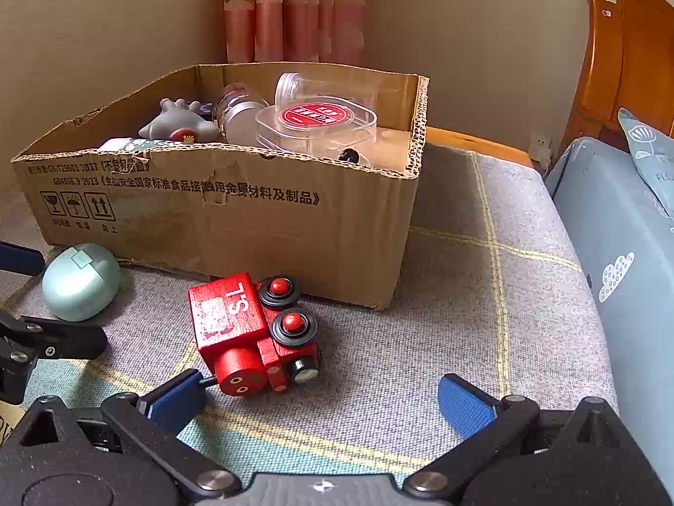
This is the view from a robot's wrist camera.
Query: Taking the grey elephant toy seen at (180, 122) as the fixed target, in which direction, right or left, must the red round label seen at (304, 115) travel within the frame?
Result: left
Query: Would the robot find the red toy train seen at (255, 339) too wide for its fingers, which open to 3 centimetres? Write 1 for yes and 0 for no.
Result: 1
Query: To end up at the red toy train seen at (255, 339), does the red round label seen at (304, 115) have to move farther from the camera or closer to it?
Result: closer
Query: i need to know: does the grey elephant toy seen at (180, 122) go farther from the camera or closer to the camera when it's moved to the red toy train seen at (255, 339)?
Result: closer
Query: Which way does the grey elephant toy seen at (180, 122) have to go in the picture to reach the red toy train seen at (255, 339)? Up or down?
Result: down
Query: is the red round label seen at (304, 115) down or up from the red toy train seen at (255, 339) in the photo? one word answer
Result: up
